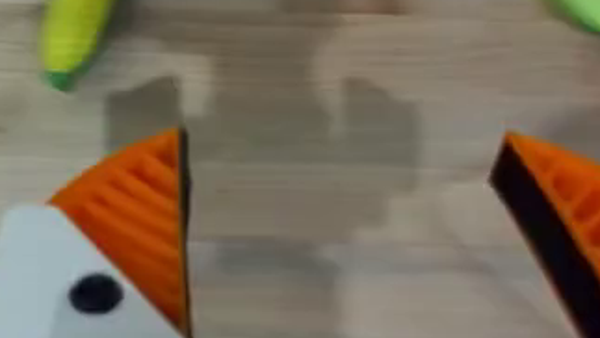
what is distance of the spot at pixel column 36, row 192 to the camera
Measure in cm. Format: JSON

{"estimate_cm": 39.9}

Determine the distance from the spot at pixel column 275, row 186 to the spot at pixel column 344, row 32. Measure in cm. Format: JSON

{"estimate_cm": 10.3}

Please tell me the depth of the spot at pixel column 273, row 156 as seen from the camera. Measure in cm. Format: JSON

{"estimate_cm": 42.1}

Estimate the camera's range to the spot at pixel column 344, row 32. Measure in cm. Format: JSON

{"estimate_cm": 41.8}

